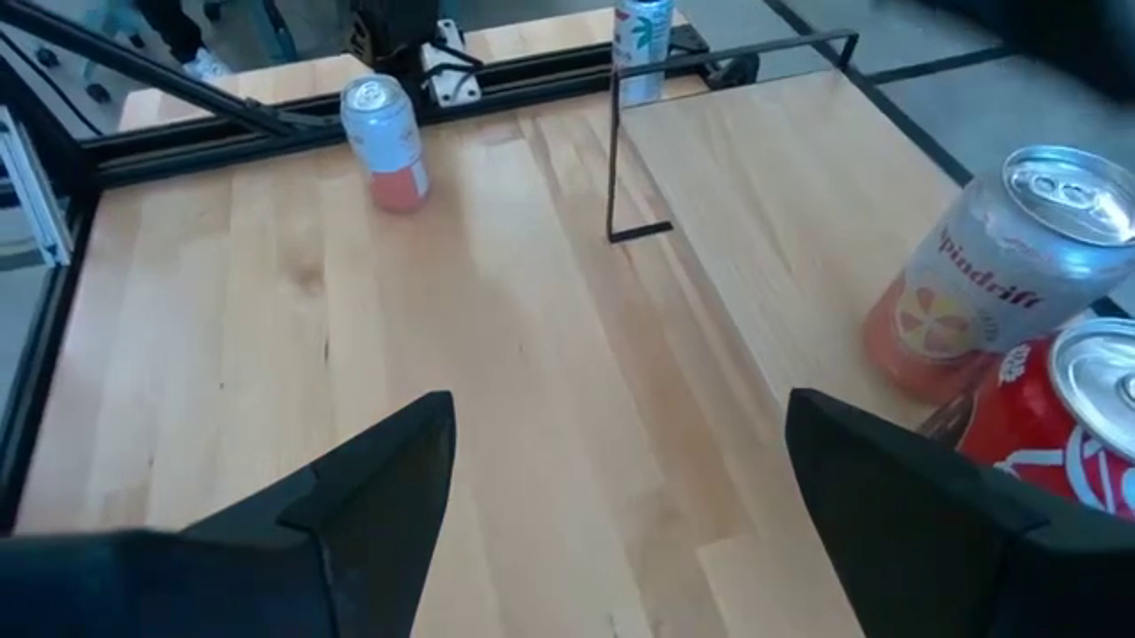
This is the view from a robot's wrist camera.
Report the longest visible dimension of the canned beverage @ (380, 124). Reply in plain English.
The object referred to as the canned beverage @ (380, 124) is roughly 13.2 centimetres long.
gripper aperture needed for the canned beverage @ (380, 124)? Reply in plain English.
The width across the canned beverage @ (380, 124) works out to 6.1 centimetres.
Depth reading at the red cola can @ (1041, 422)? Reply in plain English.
In camera coordinates, the red cola can @ (1041, 422) has a depth of 17.4 centimetres.
